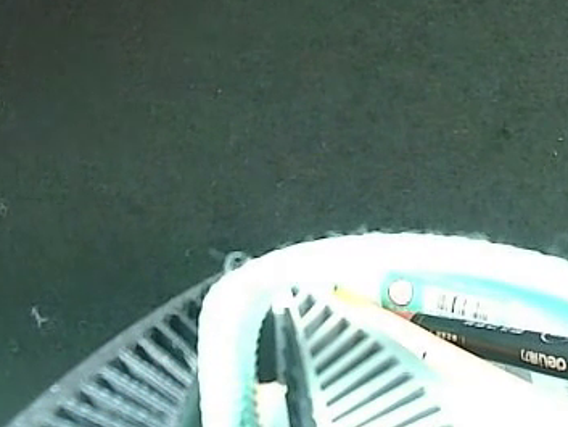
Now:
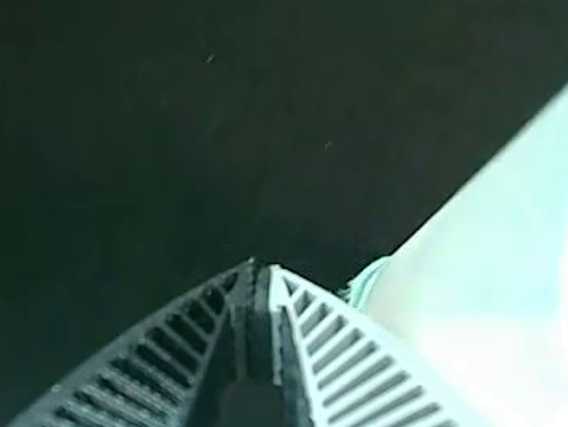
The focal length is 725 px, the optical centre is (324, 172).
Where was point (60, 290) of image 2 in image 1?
[165, 277]
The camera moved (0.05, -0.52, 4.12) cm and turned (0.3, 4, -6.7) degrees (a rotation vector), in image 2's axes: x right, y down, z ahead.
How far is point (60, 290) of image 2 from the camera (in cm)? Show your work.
In image 1: (165, 277)
Lens distortion: small
Without the rotation = (165, 277) rotated by (-0.3, -4, 6.7) degrees = (99, 260)
Disparity in x = 99 - 60 = 39 px
Pixels from centre = 99 - 324 = -225 px
Depth = (focal length * move right - pixels from centre * move ahead) / disparity = (725 * 0.05 - (-225) * 4.12) / 39 = (36.25 - (-927)) / 39 = 963.25 / 39 = 24.7 cm
